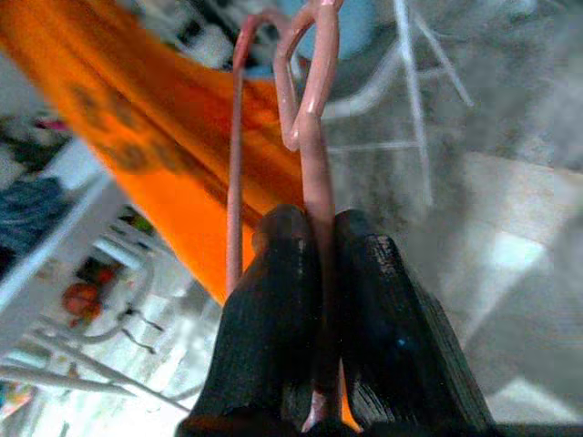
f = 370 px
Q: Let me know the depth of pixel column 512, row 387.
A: 27.5 inches
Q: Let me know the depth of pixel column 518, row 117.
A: 39.7 inches
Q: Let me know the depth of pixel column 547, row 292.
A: 29.2 inches
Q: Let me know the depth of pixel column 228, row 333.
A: 2.4 inches
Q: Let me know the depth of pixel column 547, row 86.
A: 39.8 inches
